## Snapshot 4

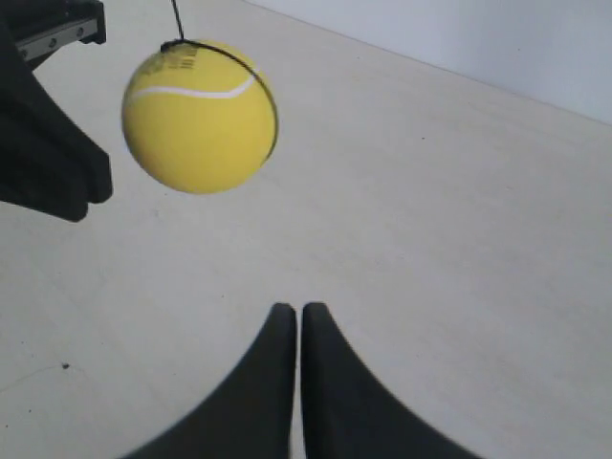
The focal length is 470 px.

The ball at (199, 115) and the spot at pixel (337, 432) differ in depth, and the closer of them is the spot at pixel (337, 432).
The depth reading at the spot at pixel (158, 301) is 315mm.
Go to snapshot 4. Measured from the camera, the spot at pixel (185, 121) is 134mm away.
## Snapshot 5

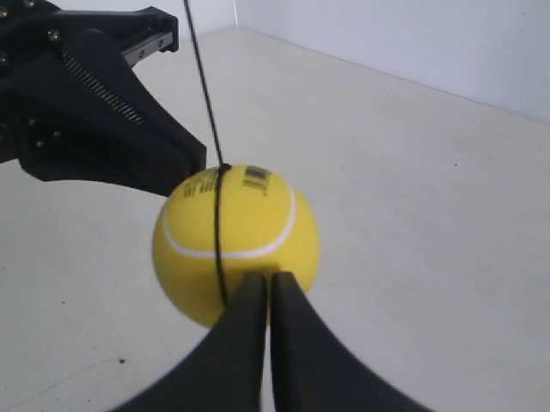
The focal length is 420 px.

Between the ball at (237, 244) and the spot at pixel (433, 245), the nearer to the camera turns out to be the ball at (237, 244).
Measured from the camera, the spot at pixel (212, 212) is 110mm away.
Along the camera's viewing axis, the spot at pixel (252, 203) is 113mm out.
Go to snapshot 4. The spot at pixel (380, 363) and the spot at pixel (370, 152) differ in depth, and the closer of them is the spot at pixel (380, 363).
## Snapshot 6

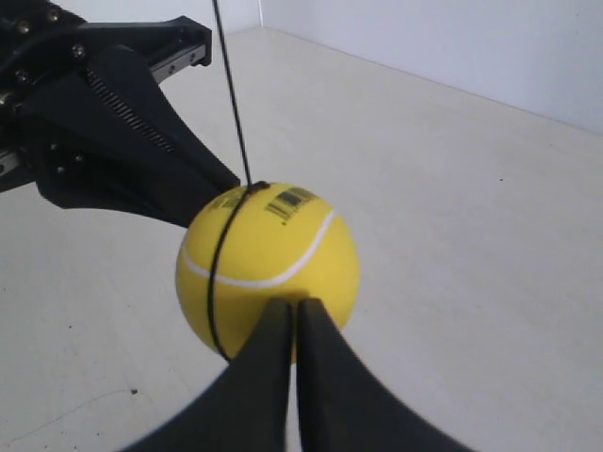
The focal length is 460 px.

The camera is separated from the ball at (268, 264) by 111mm.
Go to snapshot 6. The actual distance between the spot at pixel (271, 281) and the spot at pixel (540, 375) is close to 225mm.
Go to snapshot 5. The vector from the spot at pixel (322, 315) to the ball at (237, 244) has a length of 205mm.
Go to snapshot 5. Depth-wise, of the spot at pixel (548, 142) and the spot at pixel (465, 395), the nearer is the spot at pixel (465, 395).
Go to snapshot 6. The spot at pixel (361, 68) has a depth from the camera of 740mm.
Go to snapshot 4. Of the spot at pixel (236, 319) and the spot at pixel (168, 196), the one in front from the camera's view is the spot at pixel (236, 319).
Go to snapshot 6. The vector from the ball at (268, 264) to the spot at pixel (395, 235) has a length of 284mm.
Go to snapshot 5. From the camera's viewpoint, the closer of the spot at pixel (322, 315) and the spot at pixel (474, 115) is the spot at pixel (322, 315).
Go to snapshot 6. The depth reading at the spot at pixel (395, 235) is 381mm.
